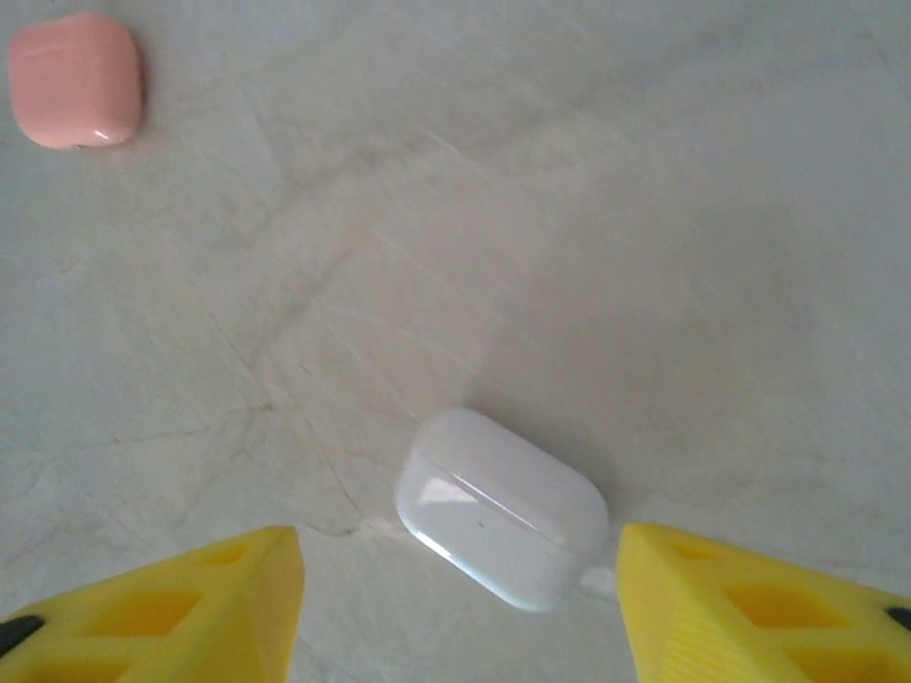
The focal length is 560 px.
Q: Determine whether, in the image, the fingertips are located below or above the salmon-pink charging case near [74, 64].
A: Below
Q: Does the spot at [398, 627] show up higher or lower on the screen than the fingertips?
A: Lower
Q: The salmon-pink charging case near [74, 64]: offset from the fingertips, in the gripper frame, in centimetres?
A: 13.6 to the left, 7.4 up, 15.3 forward
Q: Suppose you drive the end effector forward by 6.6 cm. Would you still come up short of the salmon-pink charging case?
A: Yes
